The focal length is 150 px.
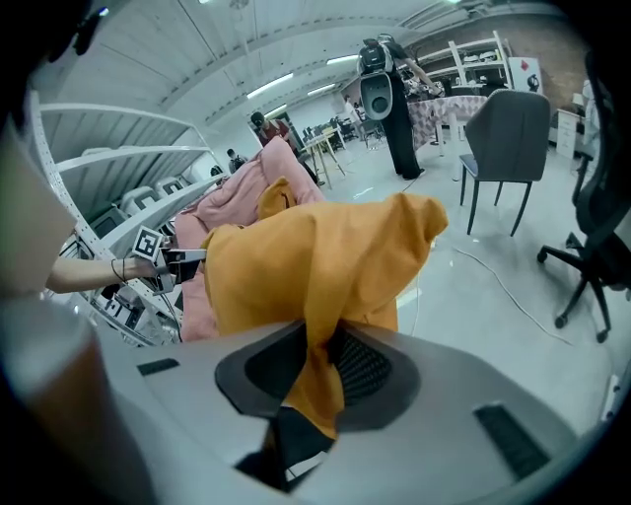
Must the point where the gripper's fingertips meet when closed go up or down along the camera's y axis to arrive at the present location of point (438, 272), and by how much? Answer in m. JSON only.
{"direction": "down", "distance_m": 0.083}

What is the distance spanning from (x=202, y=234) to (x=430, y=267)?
121.7 centimetres

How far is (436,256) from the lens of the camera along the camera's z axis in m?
0.795

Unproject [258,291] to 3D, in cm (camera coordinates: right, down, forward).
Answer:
(-5.1, 3.4, 11.4)

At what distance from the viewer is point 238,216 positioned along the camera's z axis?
0.575 m

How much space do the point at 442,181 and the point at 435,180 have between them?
0.297ft

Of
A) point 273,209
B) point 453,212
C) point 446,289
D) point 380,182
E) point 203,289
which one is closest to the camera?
point 273,209

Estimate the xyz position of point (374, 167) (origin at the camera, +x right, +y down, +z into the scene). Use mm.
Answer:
(874, -1357, 2199)

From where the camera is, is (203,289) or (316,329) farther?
(203,289)

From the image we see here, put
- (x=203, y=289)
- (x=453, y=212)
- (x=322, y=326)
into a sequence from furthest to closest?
1. (x=453, y=212)
2. (x=203, y=289)
3. (x=322, y=326)

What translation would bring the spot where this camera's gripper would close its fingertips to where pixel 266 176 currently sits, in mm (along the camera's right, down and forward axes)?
(-213, -350, 441)

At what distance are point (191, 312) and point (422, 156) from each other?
291.5 cm

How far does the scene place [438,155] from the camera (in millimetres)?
1600

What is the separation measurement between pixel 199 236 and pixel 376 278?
0.733m

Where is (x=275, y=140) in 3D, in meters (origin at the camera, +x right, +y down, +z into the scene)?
(-0.183, -0.437, 0.506)

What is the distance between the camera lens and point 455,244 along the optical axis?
771mm

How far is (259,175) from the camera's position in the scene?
55.5 centimetres

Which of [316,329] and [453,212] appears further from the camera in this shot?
[453,212]

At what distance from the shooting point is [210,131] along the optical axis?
322.1 centimetres

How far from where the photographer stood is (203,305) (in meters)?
0.439

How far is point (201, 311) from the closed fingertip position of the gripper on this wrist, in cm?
55.0

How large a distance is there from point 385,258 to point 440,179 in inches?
72.56

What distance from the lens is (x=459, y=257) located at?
700 mm

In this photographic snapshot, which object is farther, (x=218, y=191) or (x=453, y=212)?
(x=453, y=212)

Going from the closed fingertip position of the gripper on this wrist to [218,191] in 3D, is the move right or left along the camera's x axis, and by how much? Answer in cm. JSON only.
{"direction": "left", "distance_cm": 44.2}

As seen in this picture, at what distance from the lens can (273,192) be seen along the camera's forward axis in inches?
15.08

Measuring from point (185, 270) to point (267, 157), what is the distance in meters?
0.489
